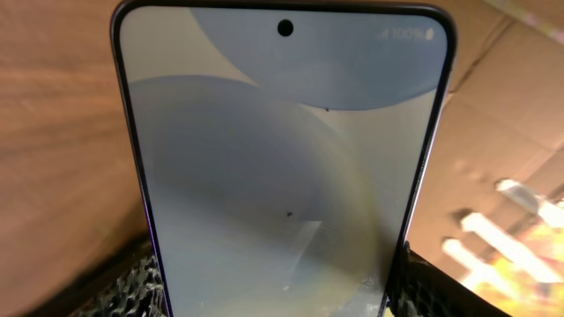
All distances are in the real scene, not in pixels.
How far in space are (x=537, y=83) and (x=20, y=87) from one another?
3.288 ft

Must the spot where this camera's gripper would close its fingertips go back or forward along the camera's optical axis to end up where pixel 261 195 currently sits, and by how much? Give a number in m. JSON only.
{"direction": "back", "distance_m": 0.019}

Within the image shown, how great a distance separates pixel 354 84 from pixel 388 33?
12 millimetres

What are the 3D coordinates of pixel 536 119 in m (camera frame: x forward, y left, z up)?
(0.752, -0.673, 0.106)

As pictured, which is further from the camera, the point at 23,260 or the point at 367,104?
the point at 23,260

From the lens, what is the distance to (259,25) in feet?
0.20

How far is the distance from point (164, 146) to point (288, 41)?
3.9 centimetres

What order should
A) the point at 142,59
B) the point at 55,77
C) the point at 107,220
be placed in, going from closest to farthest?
the point at 142,59
the point at 55,77
the point at 107,220

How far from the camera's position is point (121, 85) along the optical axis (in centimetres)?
6.6

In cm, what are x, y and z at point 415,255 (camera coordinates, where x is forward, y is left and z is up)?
(8.3, -3.9, -2.8)

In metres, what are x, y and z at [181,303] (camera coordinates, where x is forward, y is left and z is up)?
(0.095, 0.034, -0.048)

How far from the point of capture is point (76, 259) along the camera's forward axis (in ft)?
1.37

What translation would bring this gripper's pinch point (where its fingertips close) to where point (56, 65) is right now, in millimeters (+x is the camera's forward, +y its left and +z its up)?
(136, 184, 110)

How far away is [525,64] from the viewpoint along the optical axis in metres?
0.72

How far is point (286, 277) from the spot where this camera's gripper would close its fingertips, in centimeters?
0.8

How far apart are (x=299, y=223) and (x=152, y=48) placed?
0.185ft

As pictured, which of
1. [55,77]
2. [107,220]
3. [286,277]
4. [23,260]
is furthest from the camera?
[107,220]

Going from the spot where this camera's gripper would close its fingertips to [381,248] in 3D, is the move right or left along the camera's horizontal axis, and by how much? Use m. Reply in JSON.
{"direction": "right", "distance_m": 0.030}

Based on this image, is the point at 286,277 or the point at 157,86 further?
the point at 286,277

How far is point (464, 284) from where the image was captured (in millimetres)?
959

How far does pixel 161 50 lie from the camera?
2.47 inches

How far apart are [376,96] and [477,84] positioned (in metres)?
0.87

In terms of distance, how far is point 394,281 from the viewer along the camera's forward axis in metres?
0.09

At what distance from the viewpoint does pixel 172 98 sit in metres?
0.07

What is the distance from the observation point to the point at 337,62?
0.205ft

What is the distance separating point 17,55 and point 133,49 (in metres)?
0.21
